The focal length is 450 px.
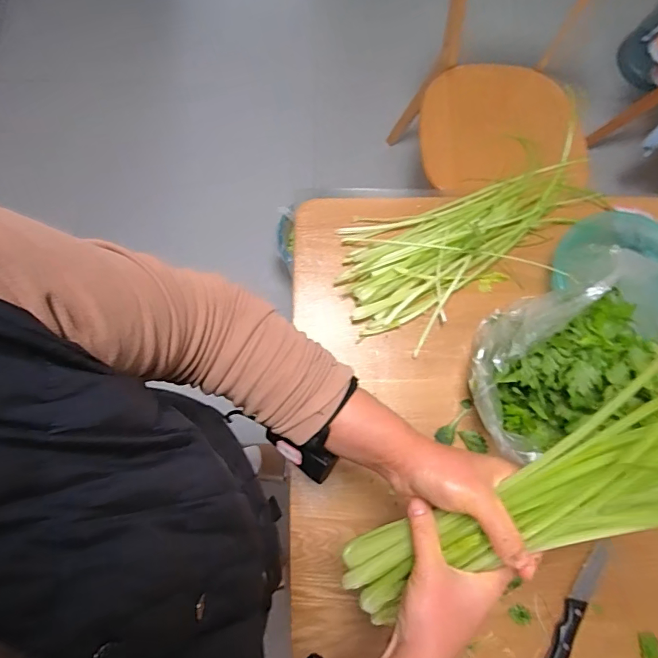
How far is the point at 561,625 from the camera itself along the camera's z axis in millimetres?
579

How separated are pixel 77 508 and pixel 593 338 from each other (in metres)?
0.568

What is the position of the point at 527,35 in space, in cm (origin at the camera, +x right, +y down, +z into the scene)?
(51.0, -75.5, 114.7)

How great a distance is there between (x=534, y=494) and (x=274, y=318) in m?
0.240

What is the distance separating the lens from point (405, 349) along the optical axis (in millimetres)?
663

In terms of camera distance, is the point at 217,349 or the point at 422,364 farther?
the point at 422,364

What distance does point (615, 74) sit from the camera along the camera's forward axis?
1717 millimetres

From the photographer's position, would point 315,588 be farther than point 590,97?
No

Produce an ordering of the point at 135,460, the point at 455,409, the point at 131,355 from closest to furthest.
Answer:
the point at 135,460 → the point at 131,355 → the point at 455,409

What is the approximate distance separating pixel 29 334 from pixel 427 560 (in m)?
0.319

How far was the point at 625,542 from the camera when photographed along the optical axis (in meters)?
0.612

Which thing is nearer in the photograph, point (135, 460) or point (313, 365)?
point (135, 460)

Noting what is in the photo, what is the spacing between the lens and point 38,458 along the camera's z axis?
183 mm

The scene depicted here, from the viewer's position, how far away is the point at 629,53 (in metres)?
1.647

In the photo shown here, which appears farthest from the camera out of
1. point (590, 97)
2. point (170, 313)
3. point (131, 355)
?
point (590, 97)

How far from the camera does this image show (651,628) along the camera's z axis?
1.925 feet

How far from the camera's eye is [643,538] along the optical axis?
61.1 cm

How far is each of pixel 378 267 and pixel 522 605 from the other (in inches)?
19.18

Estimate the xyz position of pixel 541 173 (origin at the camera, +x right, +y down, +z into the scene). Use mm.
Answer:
(330, -243, 699)

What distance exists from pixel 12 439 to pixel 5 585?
2.06 inches

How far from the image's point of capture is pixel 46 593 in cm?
17.3

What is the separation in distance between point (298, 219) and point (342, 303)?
15.9 centimetres

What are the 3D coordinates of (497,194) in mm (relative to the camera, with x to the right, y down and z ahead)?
(265, -212, 706)
